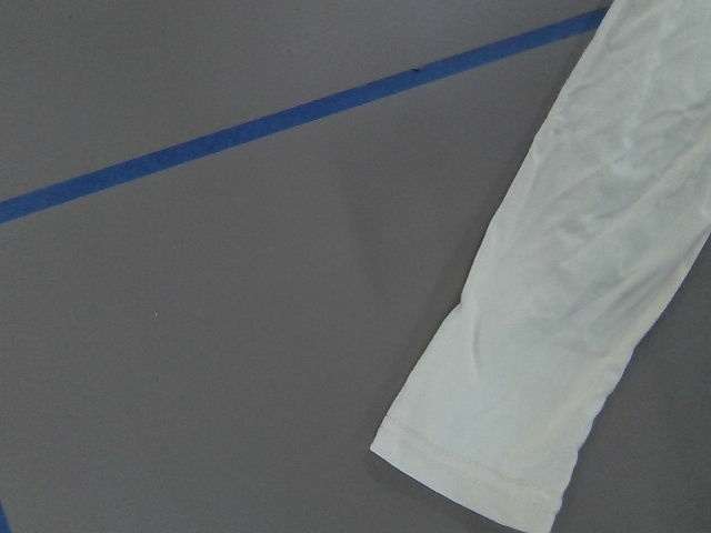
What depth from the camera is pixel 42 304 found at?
0.202 m

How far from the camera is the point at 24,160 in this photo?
20.3 cm

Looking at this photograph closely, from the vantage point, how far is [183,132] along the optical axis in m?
0.213

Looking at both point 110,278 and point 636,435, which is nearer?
point 110,278

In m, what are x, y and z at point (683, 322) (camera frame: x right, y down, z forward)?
(0.151, 0.024, 0.238)

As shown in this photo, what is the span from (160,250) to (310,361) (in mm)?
76

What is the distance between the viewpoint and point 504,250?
0.230 metres

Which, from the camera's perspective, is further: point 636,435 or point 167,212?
point 636,435

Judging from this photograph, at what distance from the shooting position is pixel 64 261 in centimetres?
20.4

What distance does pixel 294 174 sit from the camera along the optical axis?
0.721 ft

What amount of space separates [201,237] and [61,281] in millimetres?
56

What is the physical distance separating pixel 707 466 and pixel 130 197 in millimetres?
282

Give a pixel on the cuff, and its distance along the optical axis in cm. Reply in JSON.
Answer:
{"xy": [478, 470], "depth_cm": 21.7}

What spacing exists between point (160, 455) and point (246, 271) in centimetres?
8.1

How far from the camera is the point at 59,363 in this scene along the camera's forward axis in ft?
0.663

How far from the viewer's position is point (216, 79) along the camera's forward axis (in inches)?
8.50

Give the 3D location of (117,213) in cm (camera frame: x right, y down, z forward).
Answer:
(-9.6, -2.2, 20.8)
